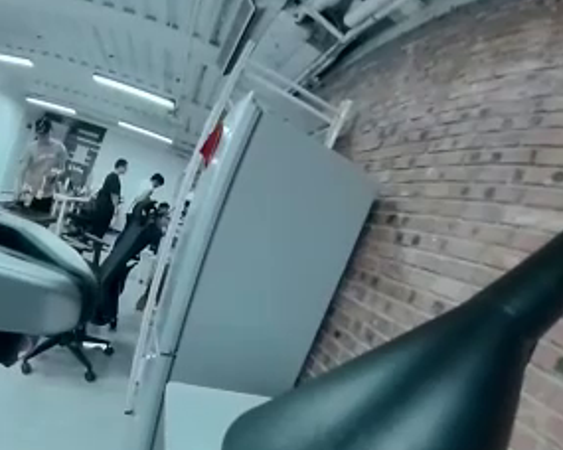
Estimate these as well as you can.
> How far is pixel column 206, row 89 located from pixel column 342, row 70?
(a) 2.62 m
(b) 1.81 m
(a) 2.62 m
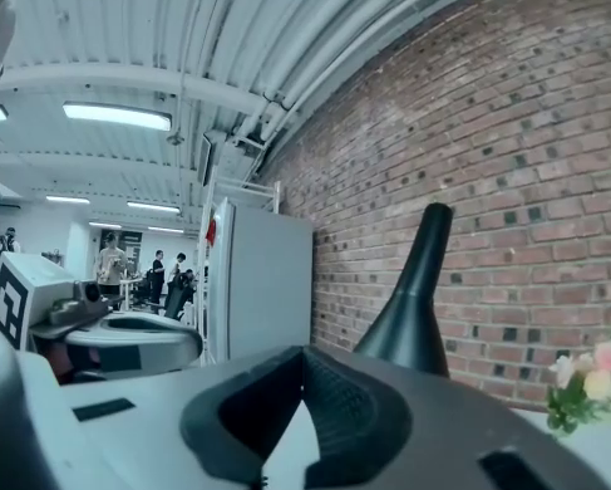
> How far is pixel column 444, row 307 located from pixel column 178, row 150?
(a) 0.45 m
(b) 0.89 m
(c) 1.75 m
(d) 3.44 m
(d) 3.44 m
